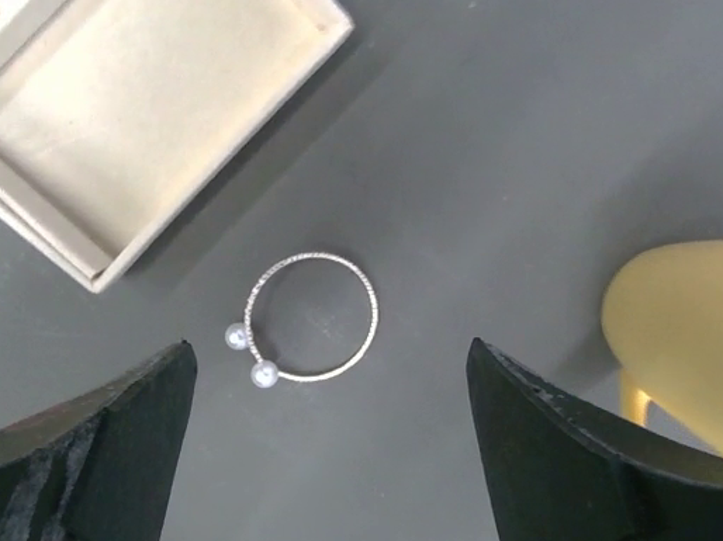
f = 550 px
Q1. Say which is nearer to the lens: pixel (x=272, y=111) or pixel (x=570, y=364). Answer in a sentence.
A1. That would be pixel (x=272, y=111).

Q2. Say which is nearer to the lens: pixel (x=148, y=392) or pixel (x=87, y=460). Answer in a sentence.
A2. That would be pixel (x=87, y=460).

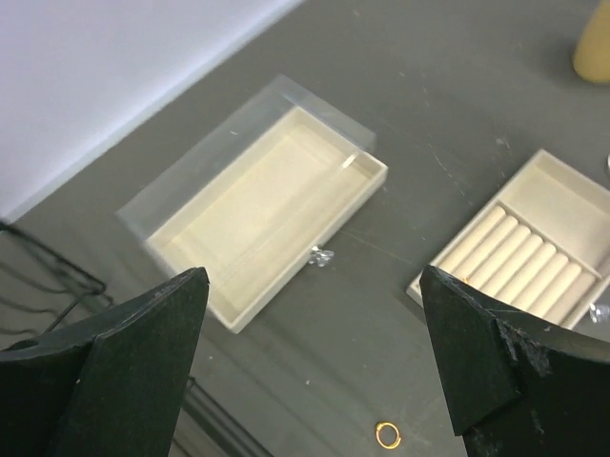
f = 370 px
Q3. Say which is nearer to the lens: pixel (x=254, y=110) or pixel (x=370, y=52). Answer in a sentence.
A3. That would be pixel (x=254, y=110).

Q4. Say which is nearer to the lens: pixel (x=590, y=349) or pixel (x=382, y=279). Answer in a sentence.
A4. That would be pixel (x=590, y=349).

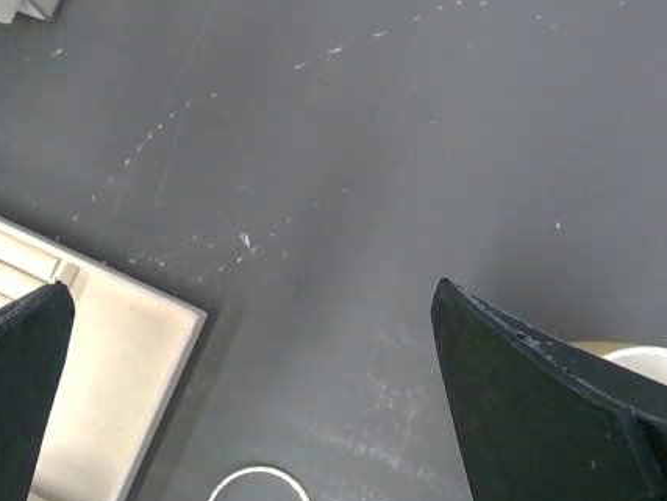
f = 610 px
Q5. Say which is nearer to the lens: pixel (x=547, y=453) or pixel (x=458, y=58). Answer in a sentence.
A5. That would be pixel (x=547, y=453).

